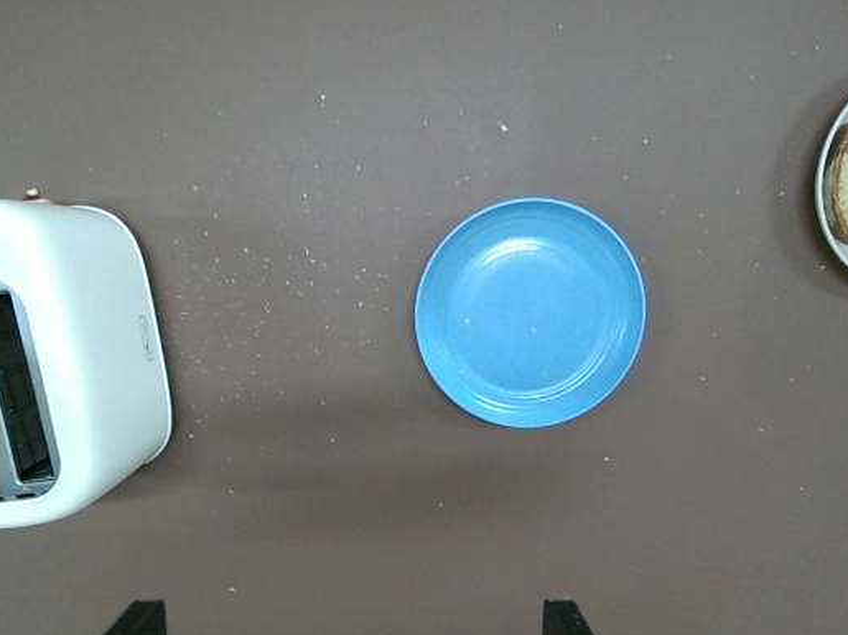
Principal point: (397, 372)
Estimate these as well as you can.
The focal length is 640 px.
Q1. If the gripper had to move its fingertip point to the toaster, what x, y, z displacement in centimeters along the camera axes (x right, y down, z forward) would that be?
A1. [-21.9, -12.0, 24.2]

